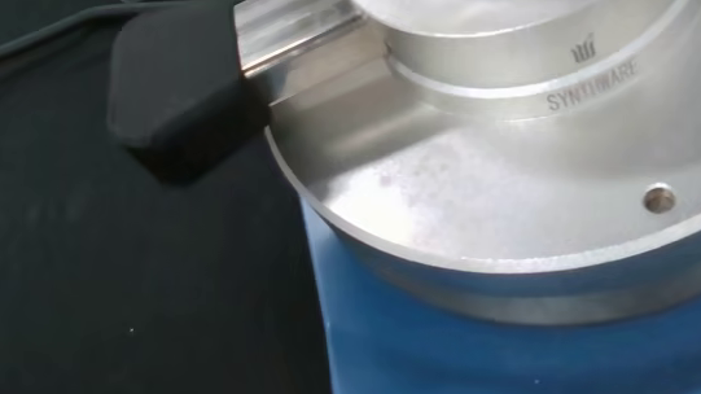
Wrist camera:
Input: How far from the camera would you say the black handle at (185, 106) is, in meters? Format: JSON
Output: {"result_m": 0.168}
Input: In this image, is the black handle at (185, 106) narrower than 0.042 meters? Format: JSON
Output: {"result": true}
